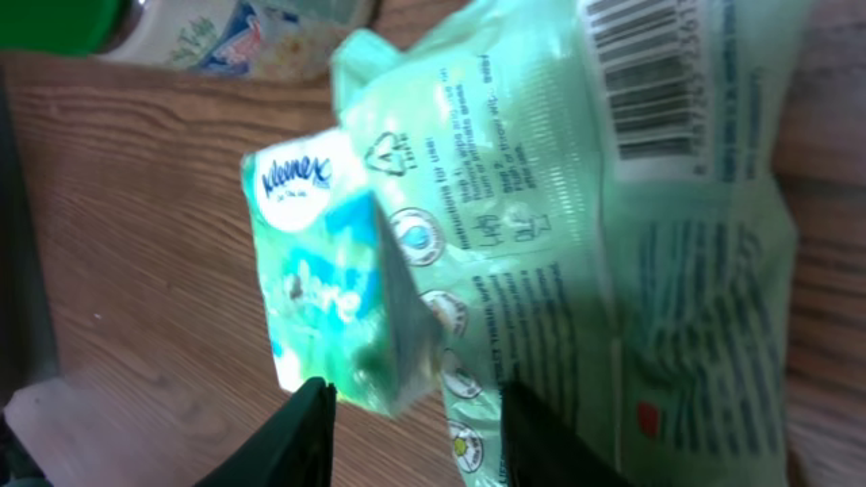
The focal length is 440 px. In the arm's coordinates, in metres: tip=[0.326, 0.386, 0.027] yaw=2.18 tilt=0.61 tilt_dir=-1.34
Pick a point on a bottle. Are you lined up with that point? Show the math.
Bottle: pixel (268, 39)
Where the gripper would land, going straight down: (452, 381)
Offset right in the picture ≈ -0.049 m
Offset up in the picture ≈ 0.080 m
Picture right, in the arm's axes = (cos(yaw), sin(yaw)) = (cos(2.18), sin(2.18)) = (-0.572, 0.820)
Picture up, in the arm's axes = (-sin(yaw), cos(yaw)) = (-0.820, -0.572)
Move = offset right · picture right + offset up · picture up = -0.049 · (-0.572, 0.820) + 0.080 · (-0.820, -0.572) = (-0.038, -0.086) m
New position = tip + move = (0.326, 0.386) + (-0.038, -0.086) = (0.288, 0.300) m
Distance to move = √((-0.038)² + (-0.086)²) = 0.094 m
Lined up (within 0.02 m)? 0.094 ≥ 0.02, so no
